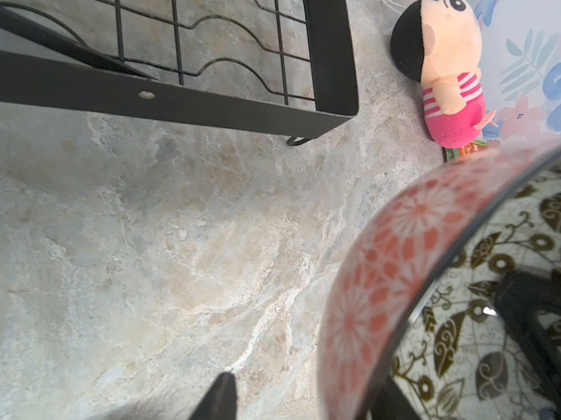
which of the spot at (388, 68) and the spot at (102, 309) does the camera see from farther away
I'd go with the spot at (388, 68).

Tell me if the spot at (239, 321) is nearer to the camera than 20 inches.
yep

How far away from the viewer does the spot at (446, 324) sit?
I'd say 5.5 inches.

From this vantage point, how far off is the spot at (40, 176)?
The spot at (40, 176) sits about 8.1 inches away.

Let me know the depth of the spot at (9, 5).
It's about 8.1 inches away.

Compute the depth of the spot at (435, 145) in camera coordinates.
Its depth is about 17.4 inches.

